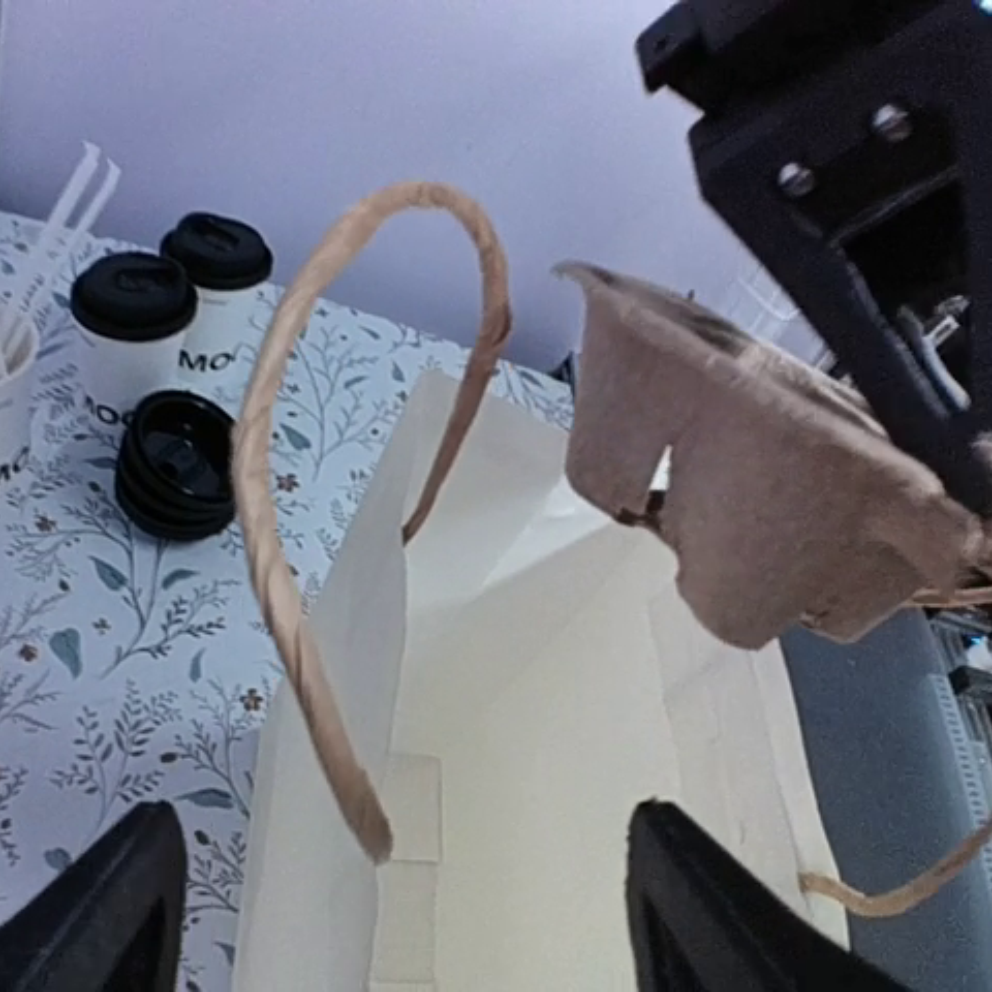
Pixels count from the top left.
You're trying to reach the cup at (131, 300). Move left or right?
Left
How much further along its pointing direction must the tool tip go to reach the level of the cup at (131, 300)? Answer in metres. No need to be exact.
About 0.37 m
